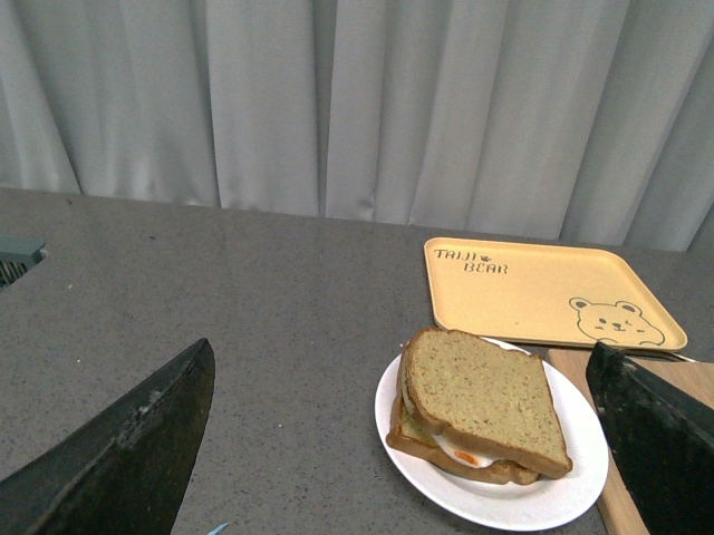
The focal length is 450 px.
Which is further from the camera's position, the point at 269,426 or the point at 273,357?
the point at 273,357

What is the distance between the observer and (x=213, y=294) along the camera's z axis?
0.568 m

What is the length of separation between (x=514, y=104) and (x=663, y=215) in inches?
13.04

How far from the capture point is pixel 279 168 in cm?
73.0

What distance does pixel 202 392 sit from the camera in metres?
0.091

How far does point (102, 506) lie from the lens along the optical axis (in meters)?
0.062

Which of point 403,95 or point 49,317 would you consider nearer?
point 49,317

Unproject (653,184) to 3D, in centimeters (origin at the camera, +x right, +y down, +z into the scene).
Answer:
(47.4, -14.3, 70.5)

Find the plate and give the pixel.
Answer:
(579, 490)

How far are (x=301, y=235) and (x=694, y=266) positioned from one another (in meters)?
0.634

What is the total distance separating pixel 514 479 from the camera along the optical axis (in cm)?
36.7

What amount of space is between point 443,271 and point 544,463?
33.4 centimetres

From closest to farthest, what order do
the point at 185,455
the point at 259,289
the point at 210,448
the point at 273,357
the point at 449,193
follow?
the point at 185,455
the point at 210,448
the point at 273,357
the point at 259,289
the point at 449,193

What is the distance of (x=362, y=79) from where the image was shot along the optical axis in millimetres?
630

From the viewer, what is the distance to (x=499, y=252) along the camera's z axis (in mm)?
701

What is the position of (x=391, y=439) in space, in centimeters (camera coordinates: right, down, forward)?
(2.8, 13.4, 35.9)

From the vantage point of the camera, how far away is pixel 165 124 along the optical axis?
0.697 m

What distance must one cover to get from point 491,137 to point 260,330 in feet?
1.446
